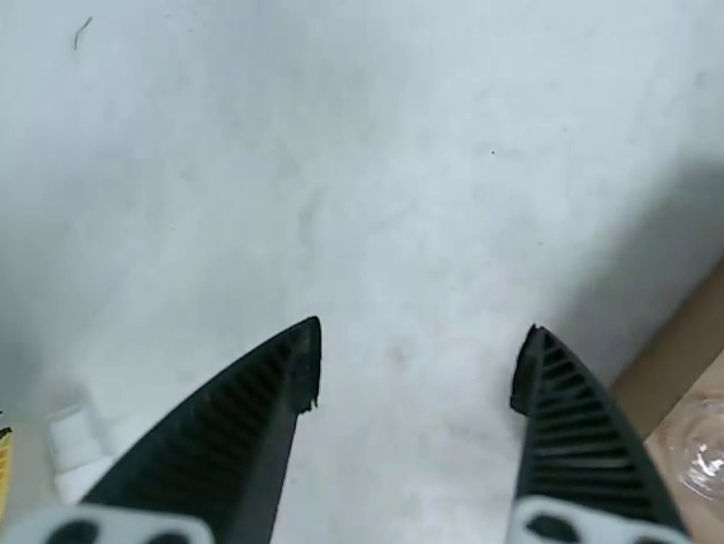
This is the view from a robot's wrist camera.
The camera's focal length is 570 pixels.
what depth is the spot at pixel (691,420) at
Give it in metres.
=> About 0.236 m.
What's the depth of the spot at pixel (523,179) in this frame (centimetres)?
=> It's about 25.1 cm away.
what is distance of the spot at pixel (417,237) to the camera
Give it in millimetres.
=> Around 253 mm.
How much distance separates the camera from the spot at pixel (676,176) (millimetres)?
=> Maybe 250 mm.
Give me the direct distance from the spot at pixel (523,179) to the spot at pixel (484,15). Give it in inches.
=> About 3.0 in.
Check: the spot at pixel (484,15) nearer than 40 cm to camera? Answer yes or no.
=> yes
